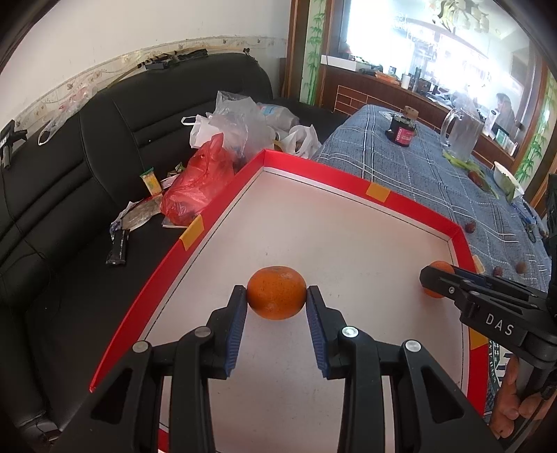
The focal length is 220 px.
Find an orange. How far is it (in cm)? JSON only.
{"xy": [277, 293], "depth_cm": 10.7}
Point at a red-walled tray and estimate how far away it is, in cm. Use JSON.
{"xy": [223, 206], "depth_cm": 17.3}
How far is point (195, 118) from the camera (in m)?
0.75
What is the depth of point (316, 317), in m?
0.09
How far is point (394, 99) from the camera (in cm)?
80.3
